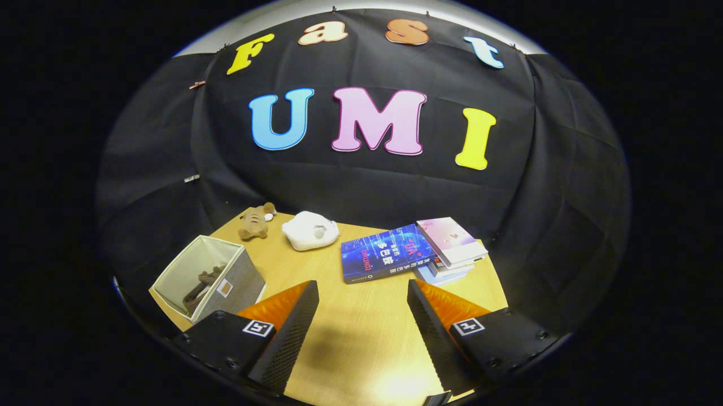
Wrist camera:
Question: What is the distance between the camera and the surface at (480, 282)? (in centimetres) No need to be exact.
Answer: 46 cm

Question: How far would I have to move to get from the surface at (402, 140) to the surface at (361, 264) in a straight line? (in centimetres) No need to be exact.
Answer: 53 cm

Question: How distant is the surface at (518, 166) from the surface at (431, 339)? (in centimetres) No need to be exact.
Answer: 91 cm

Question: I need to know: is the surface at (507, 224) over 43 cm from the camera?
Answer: yes

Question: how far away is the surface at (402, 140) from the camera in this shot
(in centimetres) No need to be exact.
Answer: 65 cm

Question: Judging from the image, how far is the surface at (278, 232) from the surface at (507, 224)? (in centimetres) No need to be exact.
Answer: 109 cm

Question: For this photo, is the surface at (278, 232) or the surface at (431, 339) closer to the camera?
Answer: the surface at (431, 339)

